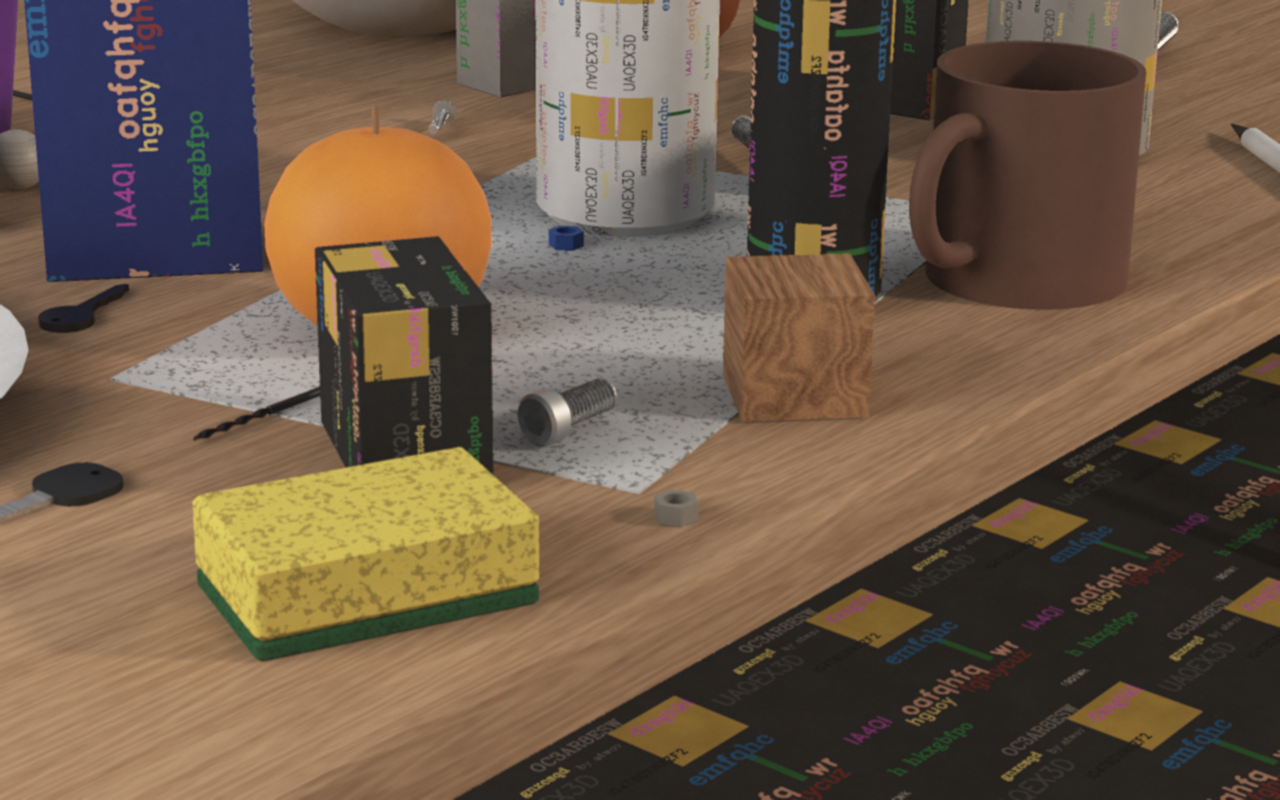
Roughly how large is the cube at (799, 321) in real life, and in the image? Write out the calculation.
True size ~ 6.0 cm
Edge pixels: (799, 255), (799, 419)
Size in the image = 419 - 255 = 164 px
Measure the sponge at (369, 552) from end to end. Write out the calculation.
True size ~ 10.3 cm
Edge pixels: (198, 584), (538, 522)
Size in the image = sqrt((538 - 198)**2 + (584 - 522)**2) = 346 px
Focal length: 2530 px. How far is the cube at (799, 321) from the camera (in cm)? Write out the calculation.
Depth = focal length * true size / size in the image = 2530 * 6.0 / 164 = 92.6 cm
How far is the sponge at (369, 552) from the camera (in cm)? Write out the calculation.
Depth = focal length * true size / size in the image = 2530 * 10.3 / 346 = 75.3 cm
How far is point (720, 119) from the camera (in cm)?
123.6
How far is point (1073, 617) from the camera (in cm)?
220.3
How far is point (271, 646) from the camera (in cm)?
70.9
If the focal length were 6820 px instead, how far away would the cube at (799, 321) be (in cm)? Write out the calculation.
Depth = focal length * true size / size in the image = 6820 * 6.0 / 164 = 249.5 cm
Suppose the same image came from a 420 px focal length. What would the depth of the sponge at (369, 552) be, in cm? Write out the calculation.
Depth = focal length * true size / size in the image = 420 * 10.3 / 346 = 12.5 cm
